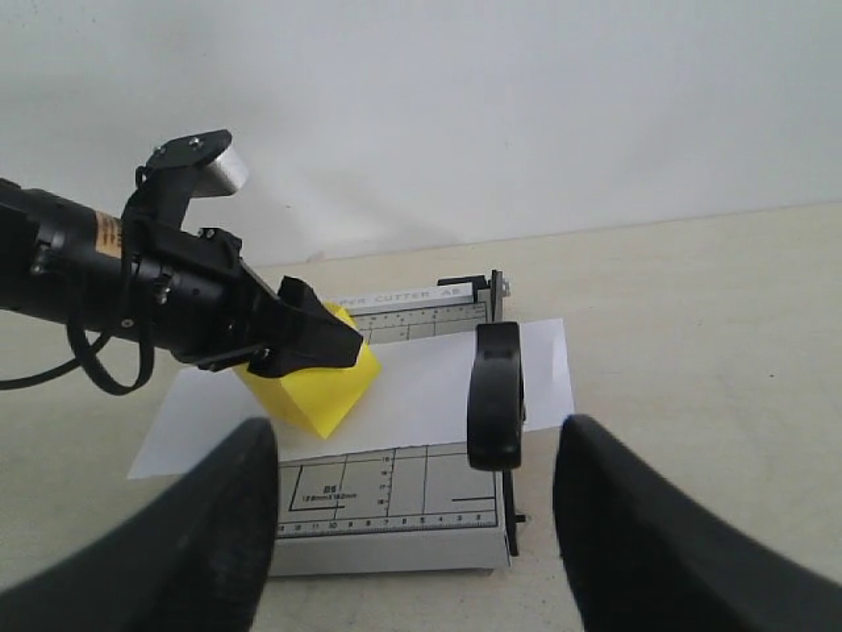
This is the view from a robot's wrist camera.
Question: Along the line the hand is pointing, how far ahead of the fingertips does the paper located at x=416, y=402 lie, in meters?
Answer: 0.272m.

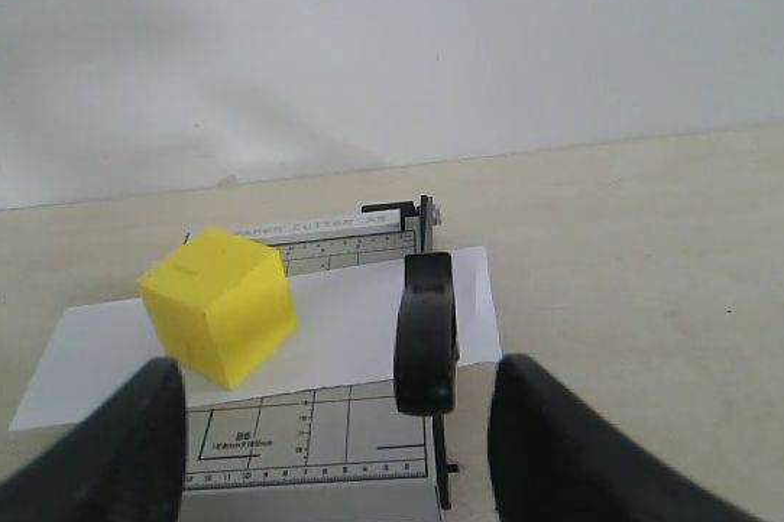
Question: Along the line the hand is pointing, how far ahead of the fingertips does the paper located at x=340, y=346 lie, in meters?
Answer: 0.267m.

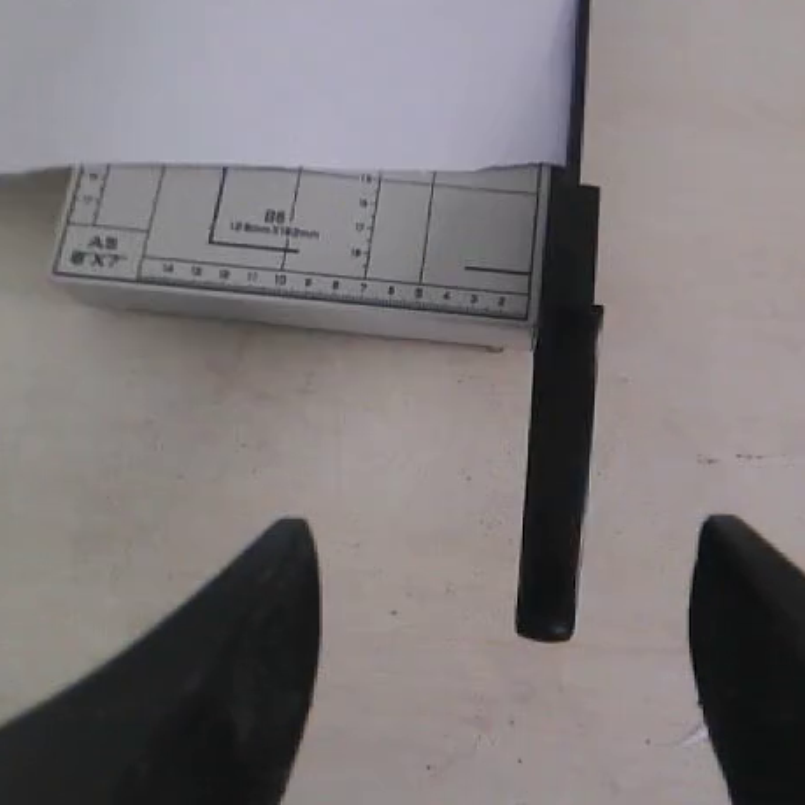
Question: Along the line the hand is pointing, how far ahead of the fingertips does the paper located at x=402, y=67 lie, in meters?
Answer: 0.254m.

